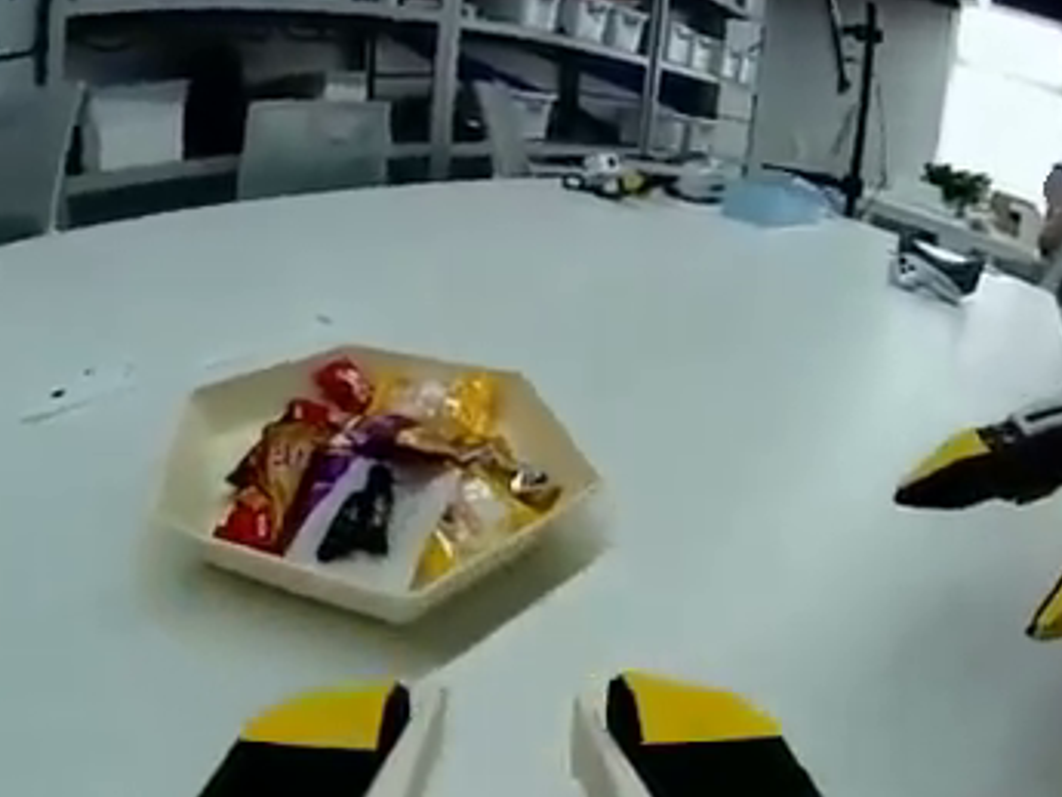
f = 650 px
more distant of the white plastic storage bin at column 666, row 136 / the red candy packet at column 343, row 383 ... the white plastic storage bin
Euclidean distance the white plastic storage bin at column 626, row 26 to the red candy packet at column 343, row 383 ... 336.9 centimetres
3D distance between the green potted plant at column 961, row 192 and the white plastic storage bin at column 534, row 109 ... 250.5 centimetres
